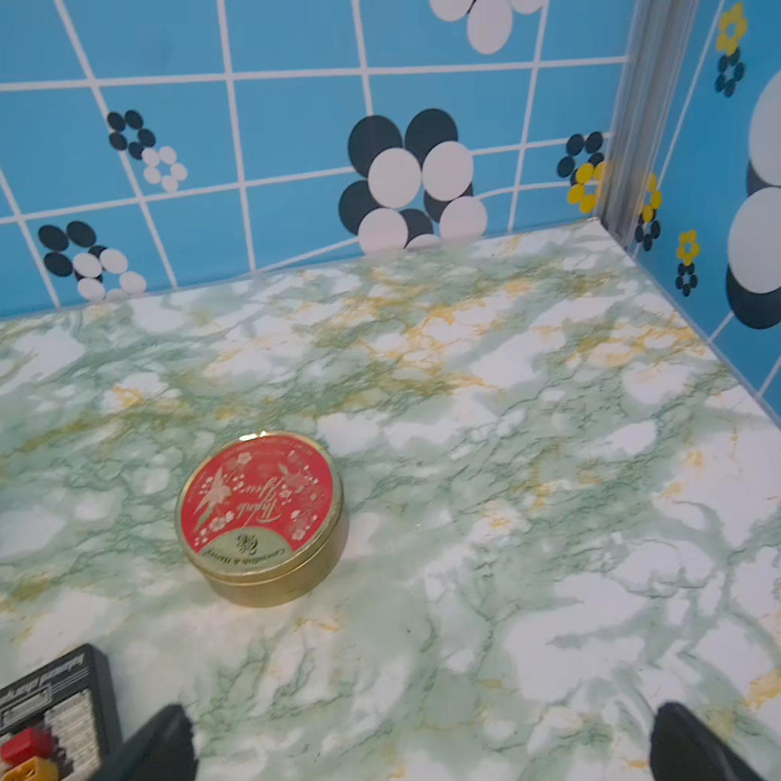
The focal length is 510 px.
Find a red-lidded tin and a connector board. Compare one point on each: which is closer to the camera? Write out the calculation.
Red-lidded tin: pixel (261, 515), depth ≈ 29.5 cm
Connector board: pixel (23, 750), depth ≈ 23.6 cm
Depths: 23.6 < 29.5
Answer: connector board
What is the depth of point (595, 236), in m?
0.542
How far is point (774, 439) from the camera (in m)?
0.362
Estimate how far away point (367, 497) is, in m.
0.346
